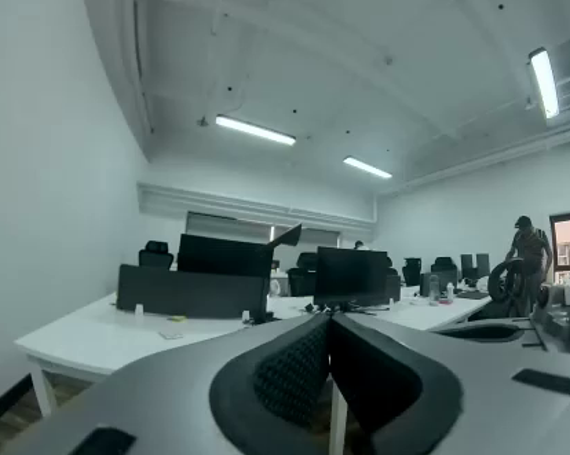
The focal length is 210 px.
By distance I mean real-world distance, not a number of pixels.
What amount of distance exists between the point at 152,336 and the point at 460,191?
475.3 cm

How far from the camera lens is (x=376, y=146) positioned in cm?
375.1

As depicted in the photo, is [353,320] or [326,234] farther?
[326,234]

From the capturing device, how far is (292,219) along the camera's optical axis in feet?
14.394

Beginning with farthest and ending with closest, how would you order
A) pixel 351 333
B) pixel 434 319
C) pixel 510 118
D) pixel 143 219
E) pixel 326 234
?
1. pixel 326 234
2. pixel 143 219
3. pixel 510 118
4. pixel 434 319
5. pixel 351 333

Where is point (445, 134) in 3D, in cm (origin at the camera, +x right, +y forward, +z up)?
(289.9, 286.2, 173.3)

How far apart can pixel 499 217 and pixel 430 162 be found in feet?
6.215

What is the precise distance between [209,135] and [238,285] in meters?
3.759

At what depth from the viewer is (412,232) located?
4004 mm

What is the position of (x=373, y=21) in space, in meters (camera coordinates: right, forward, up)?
(0.835, 1.466, 2.219)

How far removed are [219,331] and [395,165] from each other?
486.8 cm

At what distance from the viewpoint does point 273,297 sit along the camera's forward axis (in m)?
1.917

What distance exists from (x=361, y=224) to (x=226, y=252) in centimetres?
417.6

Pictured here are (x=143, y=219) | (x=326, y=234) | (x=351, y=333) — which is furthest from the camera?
(x=326, y=234)

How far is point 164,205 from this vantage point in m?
3.888

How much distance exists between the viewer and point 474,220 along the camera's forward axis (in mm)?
2833

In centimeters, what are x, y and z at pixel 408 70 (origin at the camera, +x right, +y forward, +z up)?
(151.4, 193.7, 205.3)

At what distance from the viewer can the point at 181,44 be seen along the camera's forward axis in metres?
2.070

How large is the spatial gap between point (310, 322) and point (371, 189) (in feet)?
18.554

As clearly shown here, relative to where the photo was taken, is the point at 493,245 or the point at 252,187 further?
the point at 252,187

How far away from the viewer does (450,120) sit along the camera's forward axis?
250.5 centimetres

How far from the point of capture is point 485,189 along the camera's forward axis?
2676mm

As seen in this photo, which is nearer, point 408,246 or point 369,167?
point 369,167
